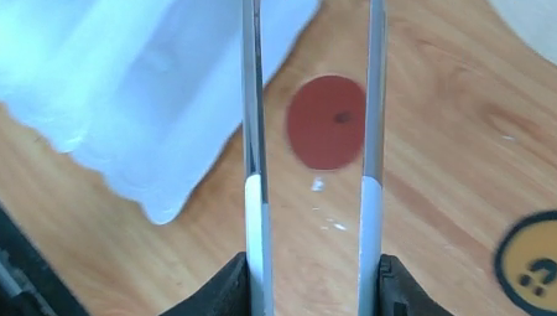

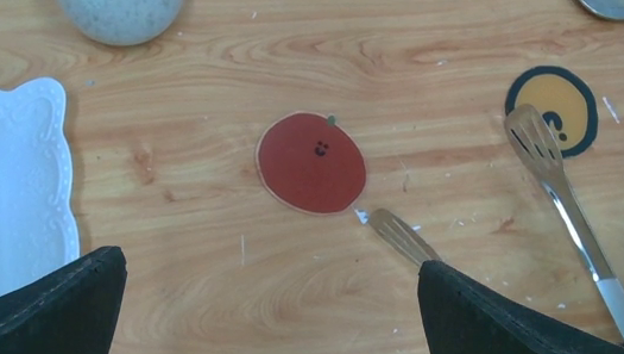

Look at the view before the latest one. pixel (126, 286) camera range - 49.1 centimetres
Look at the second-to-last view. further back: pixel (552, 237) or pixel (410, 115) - pixel (410, 115)
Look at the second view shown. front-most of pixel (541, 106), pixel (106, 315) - pixel (106, 315)
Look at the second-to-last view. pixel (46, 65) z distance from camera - 41.3 centimetres
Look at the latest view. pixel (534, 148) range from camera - 44.0 centimetres
